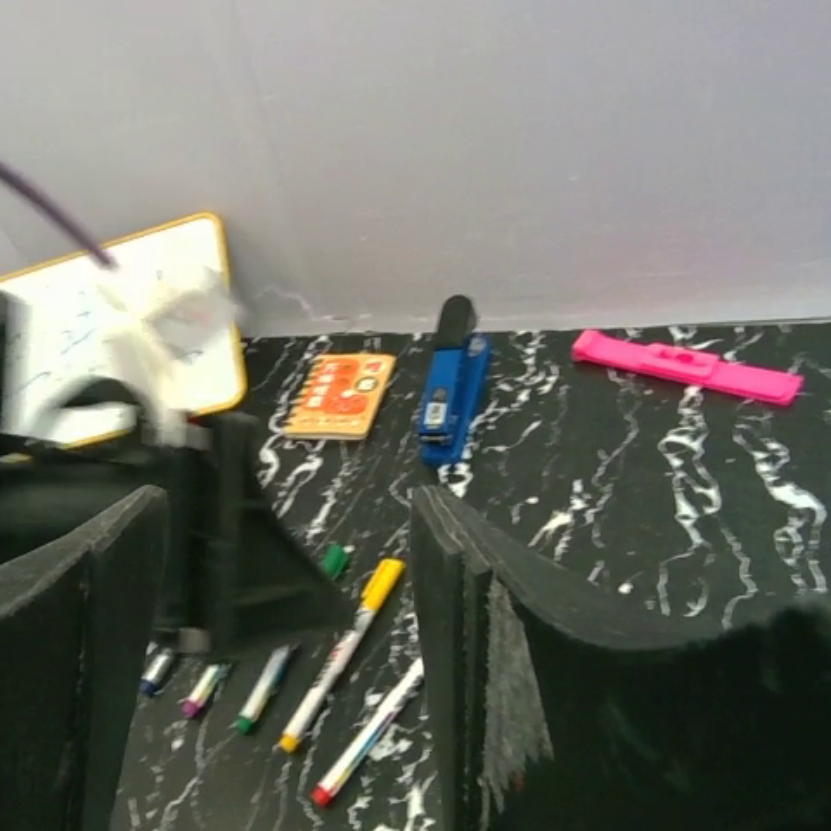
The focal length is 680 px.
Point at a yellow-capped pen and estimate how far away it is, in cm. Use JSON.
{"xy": [386, 575], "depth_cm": 46.2}
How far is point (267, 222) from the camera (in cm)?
67.9
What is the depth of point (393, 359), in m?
0.638
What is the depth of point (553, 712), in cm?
6.3
